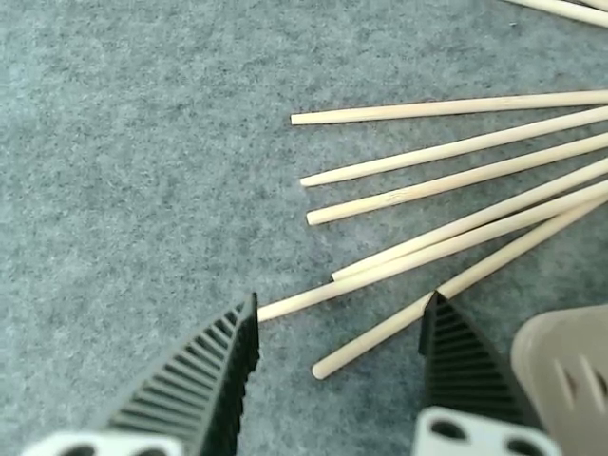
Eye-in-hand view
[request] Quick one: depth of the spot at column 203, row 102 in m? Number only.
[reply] 0.177
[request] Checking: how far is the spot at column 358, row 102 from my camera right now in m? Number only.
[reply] 0.178
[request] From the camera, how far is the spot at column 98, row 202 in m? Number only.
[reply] 0.172
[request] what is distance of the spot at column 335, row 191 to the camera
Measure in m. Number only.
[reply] 0.170
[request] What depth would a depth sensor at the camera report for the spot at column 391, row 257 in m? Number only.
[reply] 0.164
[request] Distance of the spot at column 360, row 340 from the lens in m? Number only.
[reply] 0.155
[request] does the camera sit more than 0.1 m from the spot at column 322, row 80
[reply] Yes.
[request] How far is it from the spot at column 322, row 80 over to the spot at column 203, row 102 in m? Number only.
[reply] 0.050
